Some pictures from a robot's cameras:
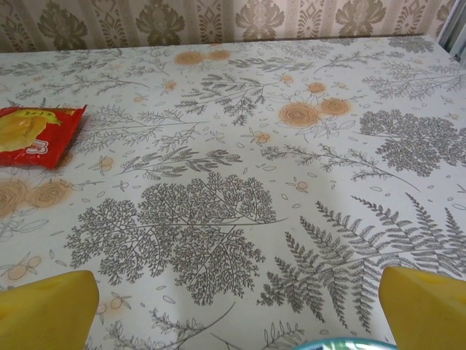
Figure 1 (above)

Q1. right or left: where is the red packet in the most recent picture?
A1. Left

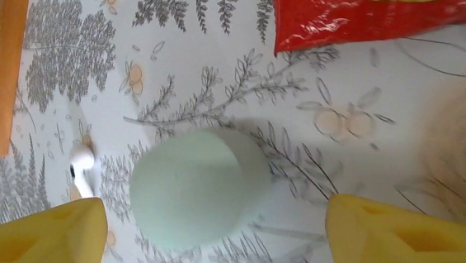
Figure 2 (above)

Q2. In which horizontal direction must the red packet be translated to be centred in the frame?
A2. Left

